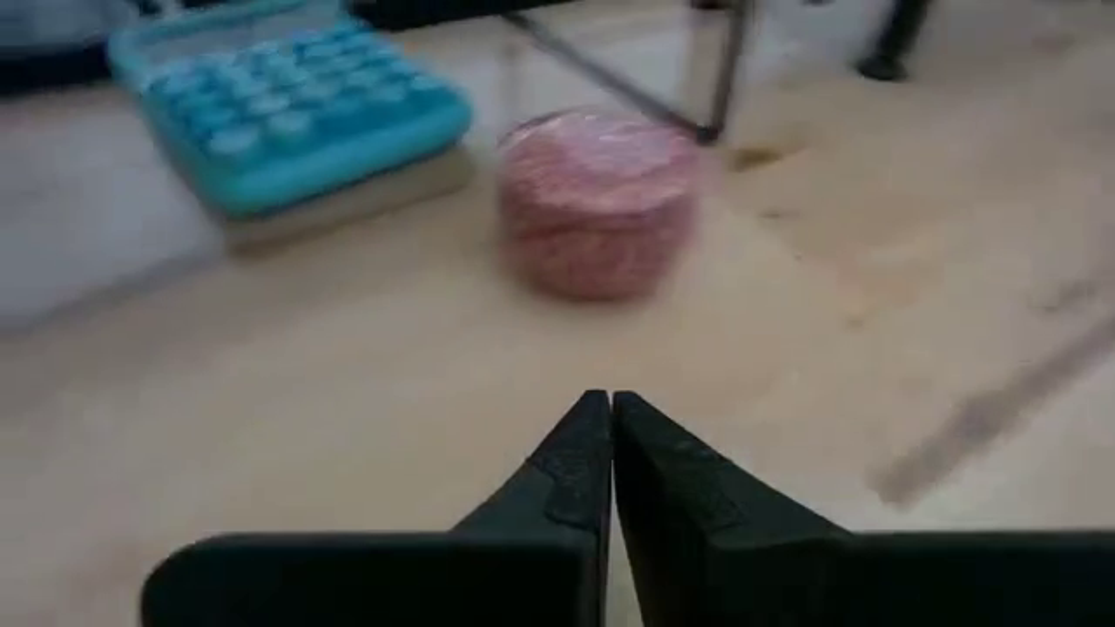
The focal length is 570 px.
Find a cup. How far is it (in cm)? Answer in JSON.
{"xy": [598, 199], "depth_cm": 16.2}
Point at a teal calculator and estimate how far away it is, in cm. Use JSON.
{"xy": [286, 105], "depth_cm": 21.0}
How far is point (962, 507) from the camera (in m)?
0.132
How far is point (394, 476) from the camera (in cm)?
13.5
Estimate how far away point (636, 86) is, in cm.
29.1
